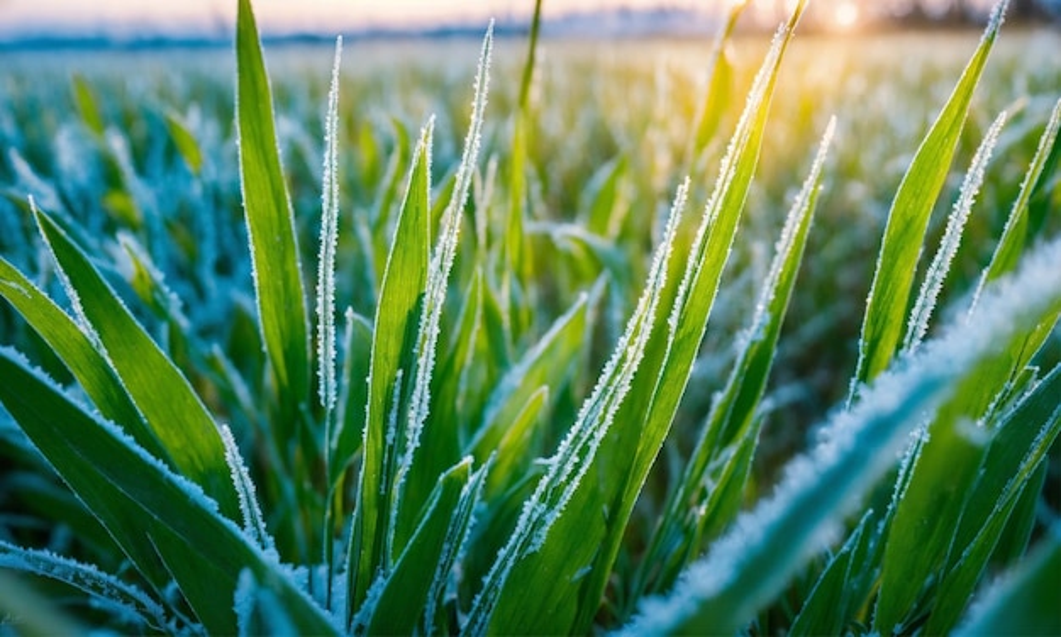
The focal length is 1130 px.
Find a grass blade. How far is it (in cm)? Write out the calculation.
Pixel: (427, 329)
Edge pixels: (402, 548), (488, 29)
Size in the image = √((488 - 402)² + (548 - 29)²) = 526 px
Real size ≈ 11.1 cm
Distance from the camera = focal length × real size / size in the image = 1130 × 11.1 / 526 = 23.8 cm
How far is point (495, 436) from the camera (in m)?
0.304
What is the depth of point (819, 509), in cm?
15.1
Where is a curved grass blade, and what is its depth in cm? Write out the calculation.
Pixel: (675, 337)
Edge pixels: (578, 627), (802, 2)
Size in the image = √((802 - 578)² + (627 - 2)²) = 664 px
Real size ≈ 13.9 cm
Distance from the camera = focal length × real size / size in the image = 1130 × 13.9 / 664 = 23.7 cm
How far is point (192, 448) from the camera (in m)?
0.244
